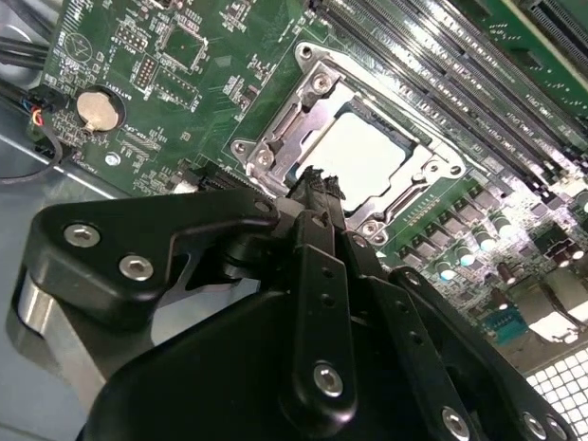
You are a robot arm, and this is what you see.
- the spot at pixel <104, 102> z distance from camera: 174 millimeters
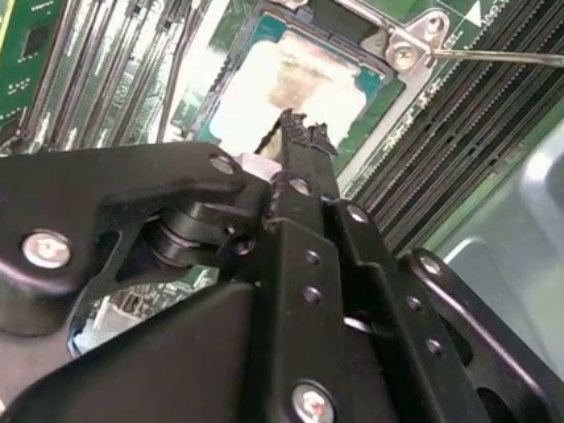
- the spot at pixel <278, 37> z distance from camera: 161 millimeters
